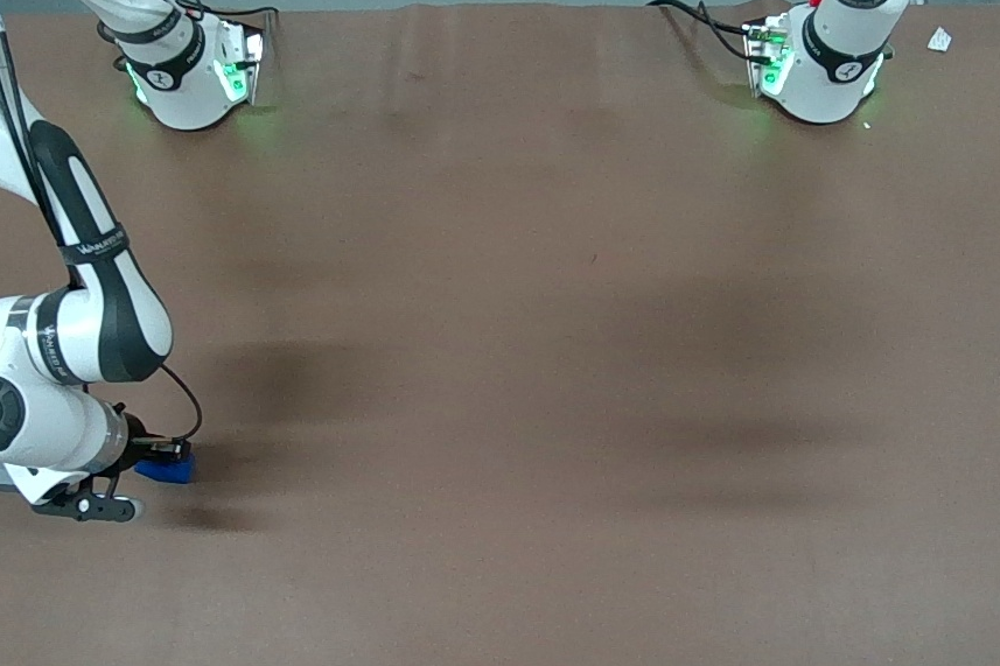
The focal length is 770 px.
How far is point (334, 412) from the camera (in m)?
1.12
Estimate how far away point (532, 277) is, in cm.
118.7
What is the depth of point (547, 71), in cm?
131.2
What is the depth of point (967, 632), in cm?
99.5
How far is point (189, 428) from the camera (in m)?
1.12
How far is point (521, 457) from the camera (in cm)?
108.7
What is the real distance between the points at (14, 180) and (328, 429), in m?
0.54
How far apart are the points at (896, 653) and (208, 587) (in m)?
0.90
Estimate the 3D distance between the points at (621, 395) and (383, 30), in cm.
77.7
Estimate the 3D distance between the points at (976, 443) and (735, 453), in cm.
33.8
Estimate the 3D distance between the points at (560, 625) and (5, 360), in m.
0.70
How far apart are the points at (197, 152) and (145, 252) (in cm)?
19.7
